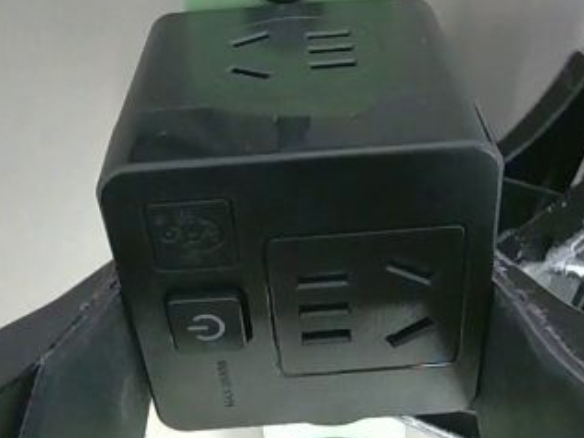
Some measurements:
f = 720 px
Query: Estimate the distance from the camera to the surface at (240, 391). Roughly is fine. Write numbers in words.
Result: Twelve centimetres
Query: Quick one: the surface at (562, 218) nearer the lens than the surface at (478, 207)? Reply YES or NO.
Result: NO
Query: How far do you reckon the surface at (240, 391) is from the surface at (140, 322)? Roughly is fine. Write numbers in words.
Result: Two centimetres
Query: Distance of the surface at (478, 207) relative to the surface at (207, 299)? Roughly is fine. Write numbers in words.
Result: Four centimetres
Query: What's the z-distance of the surface at (443, 177) from the camera? Roughly is fine. Write numbers in words.
Result: Ten centimetres
Query: How much distance lies between the surface at (562, 218) and the surface at (443, 177), point to point? Roughly is fine. Write numbers in words.
Result: Nine centimetres
Query: From this vantage point, how far off is the surface at (207, 299)? Roughly is fine. Write numbers in words.
Result: Eleven centimetres
